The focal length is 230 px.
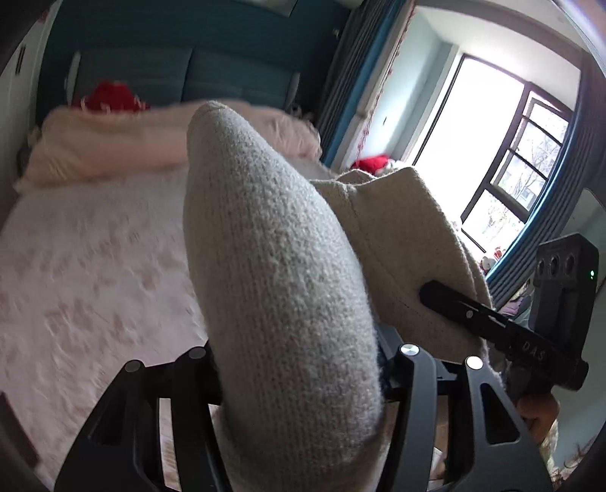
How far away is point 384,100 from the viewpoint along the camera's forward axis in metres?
1.825

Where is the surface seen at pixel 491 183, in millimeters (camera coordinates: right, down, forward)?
(1939, -650, 1726)

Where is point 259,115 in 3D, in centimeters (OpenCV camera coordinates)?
(-28.6, -88.3, 136.5)

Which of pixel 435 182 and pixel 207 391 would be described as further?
pixel 435 182

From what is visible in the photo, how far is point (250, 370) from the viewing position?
6.6cm

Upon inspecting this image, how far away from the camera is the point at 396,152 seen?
2470 mm

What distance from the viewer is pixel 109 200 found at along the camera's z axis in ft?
1.915

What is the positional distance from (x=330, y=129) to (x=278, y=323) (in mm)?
2279

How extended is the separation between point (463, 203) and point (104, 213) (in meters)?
2.943

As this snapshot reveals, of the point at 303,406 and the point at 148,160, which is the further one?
the point at 148,160

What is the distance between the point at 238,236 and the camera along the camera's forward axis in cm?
7.6

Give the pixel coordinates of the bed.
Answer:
(76, 265)

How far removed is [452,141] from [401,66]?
3.407 ft

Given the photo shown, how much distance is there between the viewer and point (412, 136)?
2.286 metres

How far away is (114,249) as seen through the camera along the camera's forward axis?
1.509ft

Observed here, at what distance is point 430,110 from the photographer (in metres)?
2.059

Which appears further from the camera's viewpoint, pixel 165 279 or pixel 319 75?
pixel 319 75

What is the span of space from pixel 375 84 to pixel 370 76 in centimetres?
10.6
